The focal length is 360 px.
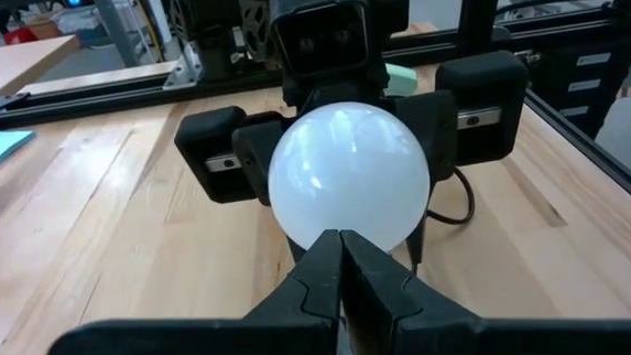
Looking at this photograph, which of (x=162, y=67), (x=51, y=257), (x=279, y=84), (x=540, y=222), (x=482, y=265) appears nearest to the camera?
(x=482, y=265)

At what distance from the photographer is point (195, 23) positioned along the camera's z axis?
1.438 ft

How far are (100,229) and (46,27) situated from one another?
2.566 m

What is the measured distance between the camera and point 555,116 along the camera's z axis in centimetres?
37.6

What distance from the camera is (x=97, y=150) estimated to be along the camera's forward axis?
430 mm

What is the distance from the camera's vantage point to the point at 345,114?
0.404ft

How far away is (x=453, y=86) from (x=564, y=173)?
201mm

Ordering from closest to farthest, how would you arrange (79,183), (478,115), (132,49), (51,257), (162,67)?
(478,115)
(51,257)
(79,183)
(162,67)
(132,49)

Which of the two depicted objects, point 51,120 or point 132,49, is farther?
point 132,49

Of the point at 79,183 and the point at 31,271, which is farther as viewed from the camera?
the point at 79,183

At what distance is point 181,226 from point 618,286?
1.051ft

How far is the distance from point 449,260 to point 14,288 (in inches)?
13.28

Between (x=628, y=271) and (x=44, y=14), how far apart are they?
10.095ft

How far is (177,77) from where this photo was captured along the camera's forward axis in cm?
51.8

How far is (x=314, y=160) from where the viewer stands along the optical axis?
118 millimetres

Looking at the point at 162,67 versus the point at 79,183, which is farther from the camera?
the point at 162,67

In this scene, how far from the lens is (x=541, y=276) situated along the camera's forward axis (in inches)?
9.31

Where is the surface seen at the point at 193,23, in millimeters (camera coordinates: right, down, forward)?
(-151, -190, 438)

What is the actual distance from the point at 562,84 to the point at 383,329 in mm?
603

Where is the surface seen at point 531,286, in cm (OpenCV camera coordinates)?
(14.0, 7.0, 23.2)

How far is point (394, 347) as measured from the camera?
5.9cm

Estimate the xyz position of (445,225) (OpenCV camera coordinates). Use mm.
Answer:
(101, 37, 279)

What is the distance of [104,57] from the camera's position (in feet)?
7.296
